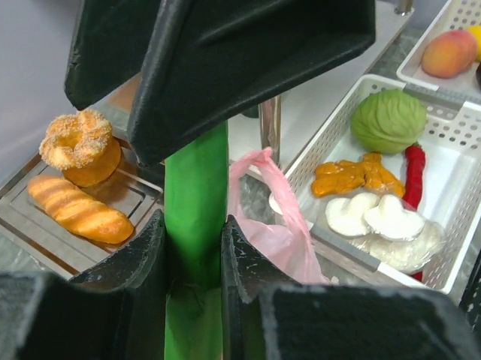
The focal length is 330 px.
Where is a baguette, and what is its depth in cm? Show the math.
Location: (95, 221)
Endpoints: (67, 230), (88, 195)
Size in pixels = sqrt((88 - 67)**2 + (230 - 195)**2) = 41 px
True size ~ 6.2 cm
Depth = focal length * true size / size in pixels = 330 * 6.2 / 41 = 49.9 cm
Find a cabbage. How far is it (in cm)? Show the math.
Location: (390, 114)
Endpoints: (366, 98), (412, 144)
Size in pixels = sqrt((412 - 366)**2 + (144 - 98)**2) = 65 px
True size ~ 9.3 cm
Depth = focal length * true size / size in pixels = 330 * 9.3 / 65 = 47.2 cm
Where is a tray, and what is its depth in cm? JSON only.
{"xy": [131, 191], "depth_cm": 55.1}
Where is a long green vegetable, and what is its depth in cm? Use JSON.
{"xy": [195, 204], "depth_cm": 11.6}
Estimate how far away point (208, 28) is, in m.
0.084
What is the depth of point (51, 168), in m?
0.610
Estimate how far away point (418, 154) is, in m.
0.483
